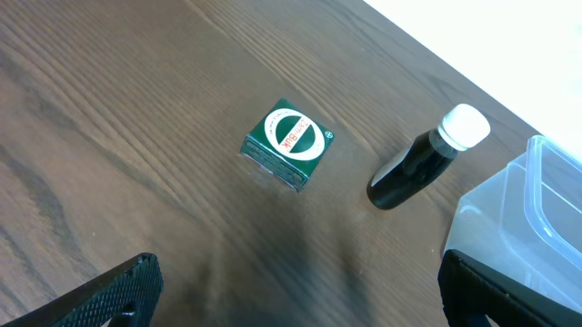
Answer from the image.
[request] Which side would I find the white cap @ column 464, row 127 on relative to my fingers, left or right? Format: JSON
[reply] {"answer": "right"}
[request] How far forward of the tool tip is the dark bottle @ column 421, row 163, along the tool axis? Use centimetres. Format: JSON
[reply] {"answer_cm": 14.2}
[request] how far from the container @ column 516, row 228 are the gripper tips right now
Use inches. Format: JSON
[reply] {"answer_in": 8.0}
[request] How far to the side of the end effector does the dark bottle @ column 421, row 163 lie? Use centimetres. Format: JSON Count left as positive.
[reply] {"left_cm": -10.2}
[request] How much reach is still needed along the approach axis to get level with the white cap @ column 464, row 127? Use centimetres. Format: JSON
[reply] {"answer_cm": 12.9}
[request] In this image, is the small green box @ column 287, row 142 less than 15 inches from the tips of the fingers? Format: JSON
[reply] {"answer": true}
